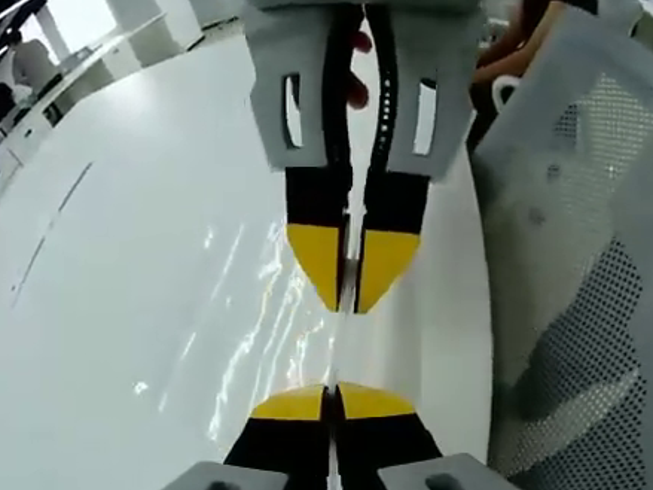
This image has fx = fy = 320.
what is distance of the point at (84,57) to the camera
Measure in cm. 252.7 cm
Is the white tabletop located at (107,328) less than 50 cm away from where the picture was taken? yes
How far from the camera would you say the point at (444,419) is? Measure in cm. 15.3 cm
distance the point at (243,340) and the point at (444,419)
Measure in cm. 14.1 cm
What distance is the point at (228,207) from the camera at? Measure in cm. 28.4 cm
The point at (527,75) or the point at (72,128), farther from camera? the point at (72,128)
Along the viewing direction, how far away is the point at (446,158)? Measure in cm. 10.7 cm
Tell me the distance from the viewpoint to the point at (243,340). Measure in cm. 20.7 cm
